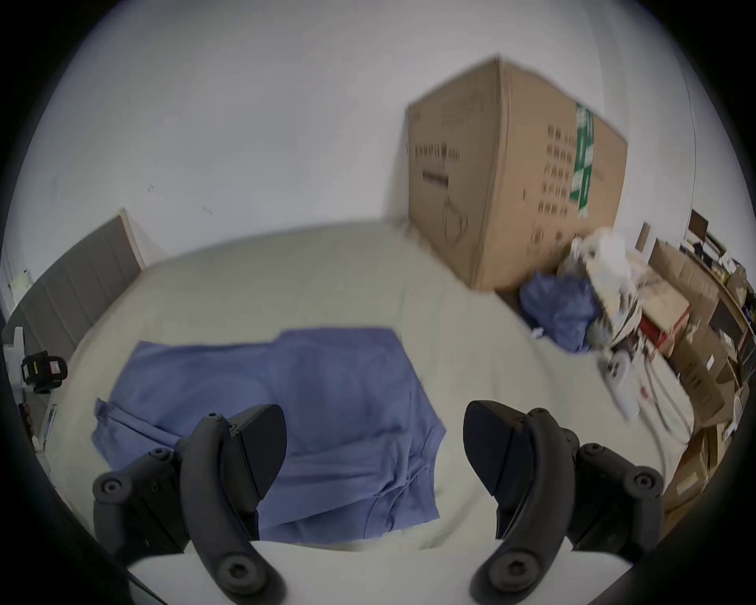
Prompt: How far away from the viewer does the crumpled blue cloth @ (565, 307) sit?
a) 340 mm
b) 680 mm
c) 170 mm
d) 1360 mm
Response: a

